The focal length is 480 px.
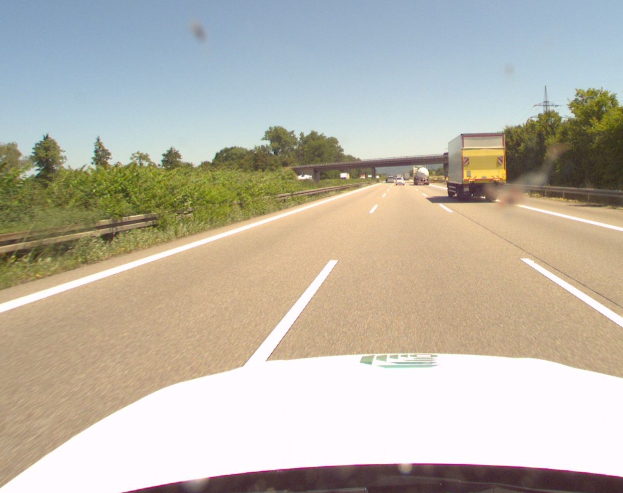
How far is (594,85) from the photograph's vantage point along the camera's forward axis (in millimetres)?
27213

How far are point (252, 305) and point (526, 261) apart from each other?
480 cm

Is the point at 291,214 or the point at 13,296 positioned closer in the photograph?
the point at 13,296

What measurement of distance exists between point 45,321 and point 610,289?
671 centimetres

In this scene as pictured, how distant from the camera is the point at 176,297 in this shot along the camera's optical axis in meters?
6.76

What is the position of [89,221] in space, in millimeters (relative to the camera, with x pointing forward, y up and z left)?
(10497, 589, 4300)

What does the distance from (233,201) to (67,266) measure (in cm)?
904

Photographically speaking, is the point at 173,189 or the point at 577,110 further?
the point at 577,110

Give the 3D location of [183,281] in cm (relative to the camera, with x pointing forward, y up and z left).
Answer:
(773, -46, 182)

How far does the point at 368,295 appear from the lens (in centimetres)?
624

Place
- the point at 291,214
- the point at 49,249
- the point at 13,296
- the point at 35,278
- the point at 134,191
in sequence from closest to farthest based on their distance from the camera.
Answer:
the point at 13,296 → the point at 35,278 → the point at 49,249 → the point at 134,191 → the point at 291,214

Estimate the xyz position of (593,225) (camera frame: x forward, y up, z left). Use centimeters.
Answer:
(1282, 52, -817)

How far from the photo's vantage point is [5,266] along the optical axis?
8409 mm

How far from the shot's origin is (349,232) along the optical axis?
13298 millimetres

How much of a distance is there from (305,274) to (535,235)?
6.70 meters

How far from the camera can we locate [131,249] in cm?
1118

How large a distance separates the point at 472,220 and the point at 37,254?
11880 mm

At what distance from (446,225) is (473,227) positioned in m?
0.95

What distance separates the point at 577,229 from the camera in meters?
12.1

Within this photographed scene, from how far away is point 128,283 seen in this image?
7894mm

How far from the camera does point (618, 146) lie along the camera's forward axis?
23.8 meters

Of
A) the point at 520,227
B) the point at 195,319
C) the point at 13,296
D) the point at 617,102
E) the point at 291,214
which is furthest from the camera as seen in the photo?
the point at 617,102

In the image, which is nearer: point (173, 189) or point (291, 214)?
point (173, 189)
